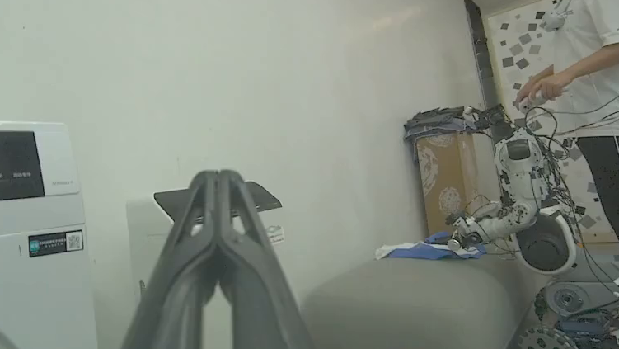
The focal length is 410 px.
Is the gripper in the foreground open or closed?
Looks closed, fingertips together.

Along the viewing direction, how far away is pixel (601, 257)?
1.50 m

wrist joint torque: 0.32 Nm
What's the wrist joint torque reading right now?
The wrist joint torque reads 0.32 Nm.

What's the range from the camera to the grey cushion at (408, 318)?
1.25 m

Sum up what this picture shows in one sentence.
A wrist-level view of a room where a white robot arm reaches for blue and white cloth on a grey padded surface while a person stands beside it.

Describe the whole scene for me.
The view looks past dark gripper fingers toward a plain pale wall, with white appliance-like units on the left and a rounded grey padded surface on the right. A white robot arm with exposed cables is reaching toward blue and white fabric on that surface. Behind it, a person in a white top stands holding something near a patterned wall, next to a brown box with dark material on top.

